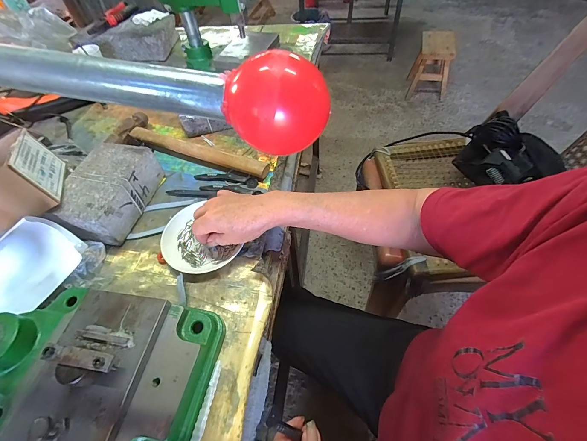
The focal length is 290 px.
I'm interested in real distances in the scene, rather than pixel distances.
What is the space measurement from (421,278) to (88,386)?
0.484 m

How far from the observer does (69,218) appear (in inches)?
15.37

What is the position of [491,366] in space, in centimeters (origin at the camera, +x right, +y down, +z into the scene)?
(14.9, 11.0, 21.6)

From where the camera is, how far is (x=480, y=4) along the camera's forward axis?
1680 millimetres

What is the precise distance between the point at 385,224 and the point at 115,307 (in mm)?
324

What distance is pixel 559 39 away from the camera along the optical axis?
56.54 inches

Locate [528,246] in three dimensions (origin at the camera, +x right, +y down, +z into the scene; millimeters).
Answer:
(178, 20, 218)

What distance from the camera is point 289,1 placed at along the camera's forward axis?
7.030ft

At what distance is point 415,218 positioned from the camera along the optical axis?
34.4 centimetres

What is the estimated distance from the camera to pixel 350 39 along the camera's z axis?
1.632 meters

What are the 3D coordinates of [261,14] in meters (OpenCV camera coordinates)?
(-0.236, -1.504, 2.110)

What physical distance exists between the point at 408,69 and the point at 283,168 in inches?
58.21

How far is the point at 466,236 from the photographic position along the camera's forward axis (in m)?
0.276

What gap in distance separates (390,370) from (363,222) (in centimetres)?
21.4

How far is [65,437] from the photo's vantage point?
0.250 metres

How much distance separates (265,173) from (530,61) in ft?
5.492

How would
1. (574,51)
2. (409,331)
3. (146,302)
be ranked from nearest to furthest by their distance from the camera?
(146,302) → (409,331) → (574,51)

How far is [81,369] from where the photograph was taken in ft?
0.861

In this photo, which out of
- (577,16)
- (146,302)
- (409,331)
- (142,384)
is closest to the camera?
(142,384)

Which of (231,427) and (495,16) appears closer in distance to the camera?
(231,427)

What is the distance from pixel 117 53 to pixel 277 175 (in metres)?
0.622

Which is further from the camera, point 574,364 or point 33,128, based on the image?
point 33,128
